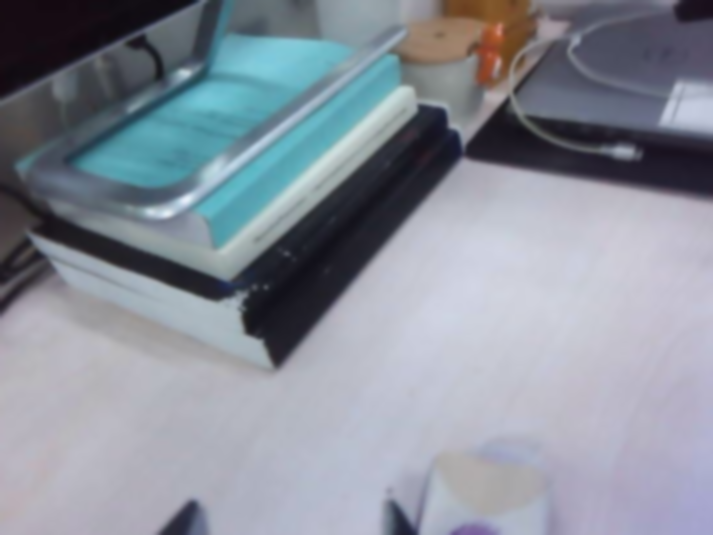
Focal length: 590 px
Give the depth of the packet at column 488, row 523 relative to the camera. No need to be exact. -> 246 millimeters
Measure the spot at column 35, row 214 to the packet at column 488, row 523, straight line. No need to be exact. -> 374 millimeters
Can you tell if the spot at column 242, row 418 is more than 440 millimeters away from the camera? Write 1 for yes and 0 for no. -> 0
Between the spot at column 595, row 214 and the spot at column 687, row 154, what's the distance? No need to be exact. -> 115 millimeters
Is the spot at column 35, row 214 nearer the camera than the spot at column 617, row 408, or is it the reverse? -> the spot at column 617, row 408
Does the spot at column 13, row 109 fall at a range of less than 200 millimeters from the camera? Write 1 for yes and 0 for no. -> 0
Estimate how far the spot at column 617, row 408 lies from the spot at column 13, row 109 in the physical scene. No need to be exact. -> 429 millimeters
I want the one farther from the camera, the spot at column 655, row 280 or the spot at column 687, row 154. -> the spot at column 687, row 154
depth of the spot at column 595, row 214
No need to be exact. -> 455 millimeters
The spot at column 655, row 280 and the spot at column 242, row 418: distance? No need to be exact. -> 279 millimeters
